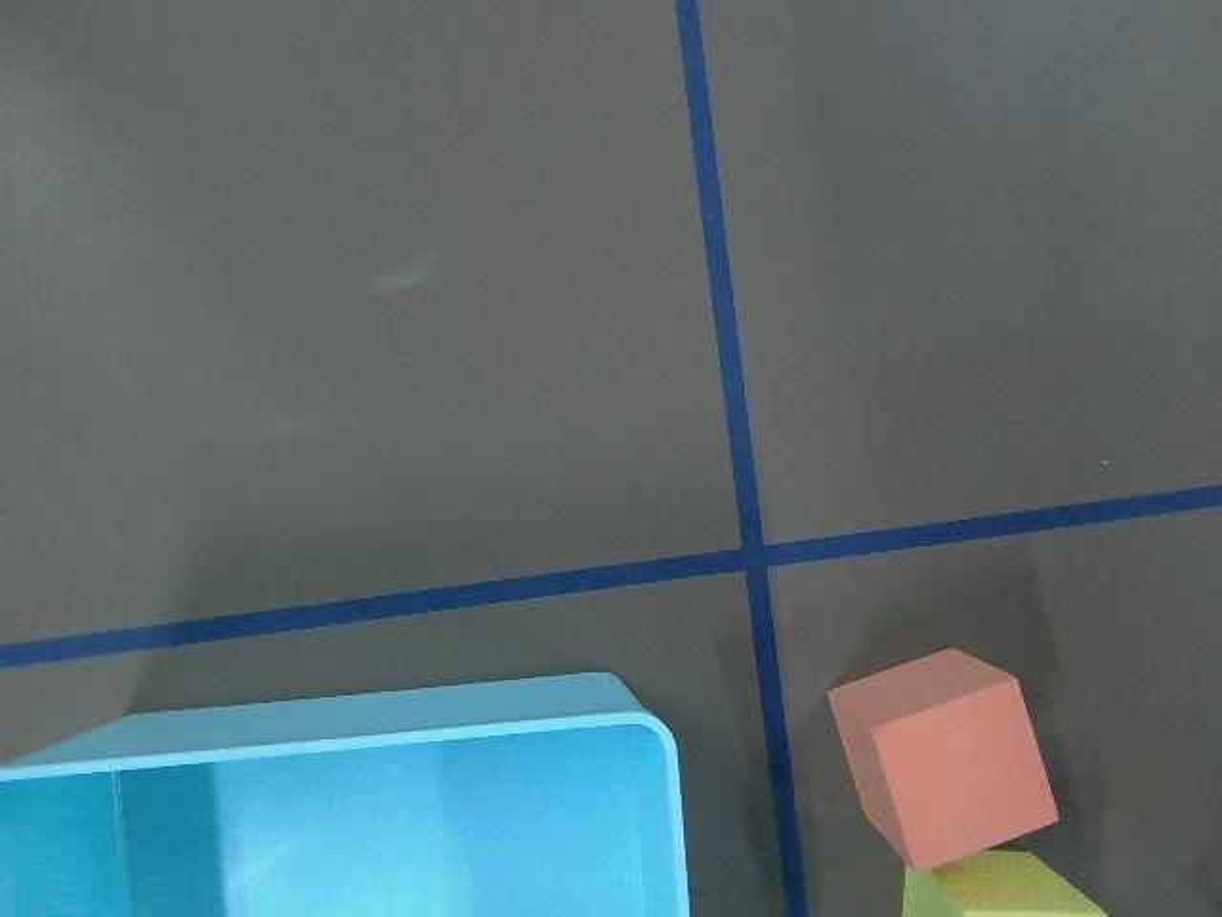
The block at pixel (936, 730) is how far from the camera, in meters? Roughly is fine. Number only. 0.35
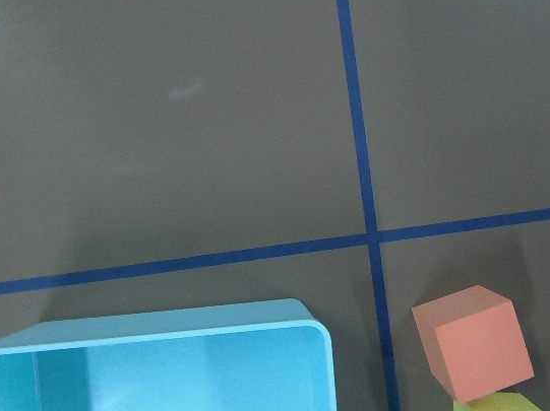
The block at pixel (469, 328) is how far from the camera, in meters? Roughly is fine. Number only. 0.36
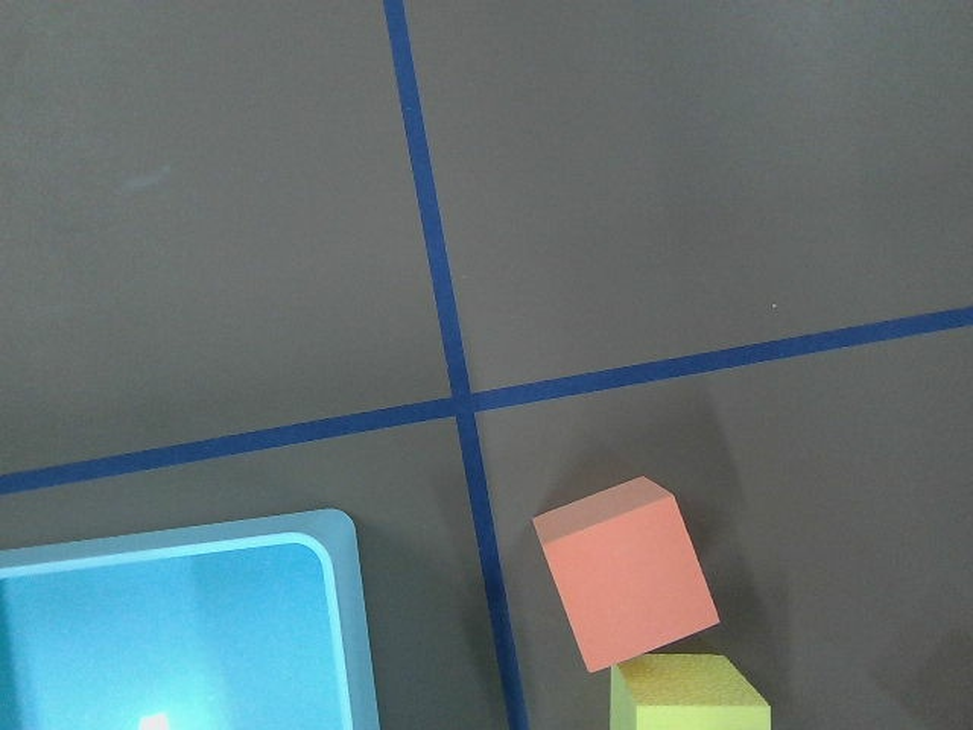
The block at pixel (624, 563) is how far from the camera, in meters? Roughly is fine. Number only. 0.31
